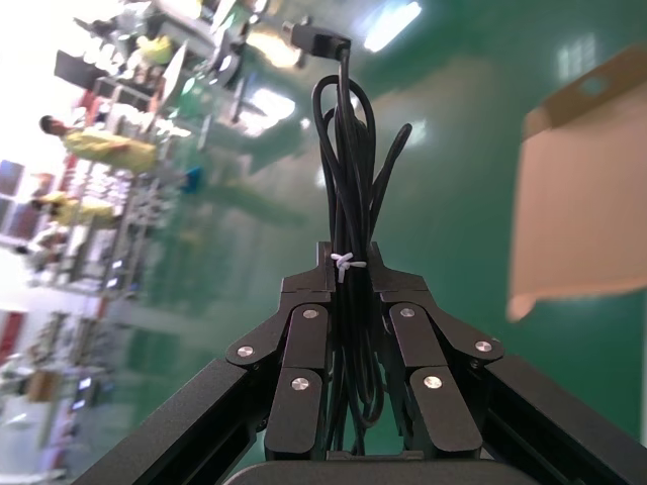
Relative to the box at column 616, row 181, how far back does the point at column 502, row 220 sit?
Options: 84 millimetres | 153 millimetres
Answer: 153 millimetres
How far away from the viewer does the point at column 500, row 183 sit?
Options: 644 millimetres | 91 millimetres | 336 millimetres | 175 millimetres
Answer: 644 millimetres
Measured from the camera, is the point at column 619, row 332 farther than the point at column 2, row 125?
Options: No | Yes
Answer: No
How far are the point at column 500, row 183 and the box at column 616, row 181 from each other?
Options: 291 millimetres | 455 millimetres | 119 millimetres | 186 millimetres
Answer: 186 millimetres
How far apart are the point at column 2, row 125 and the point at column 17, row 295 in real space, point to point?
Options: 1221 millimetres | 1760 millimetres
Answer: 1760 millimetres
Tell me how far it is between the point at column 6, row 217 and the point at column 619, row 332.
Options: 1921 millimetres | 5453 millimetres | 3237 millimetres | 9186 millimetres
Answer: 5453 millimetres
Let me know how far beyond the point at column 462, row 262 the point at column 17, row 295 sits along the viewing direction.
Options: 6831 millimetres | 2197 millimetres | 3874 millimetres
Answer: 3874 millimetres
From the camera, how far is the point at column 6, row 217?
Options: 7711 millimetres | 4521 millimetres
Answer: 4521 millimetres
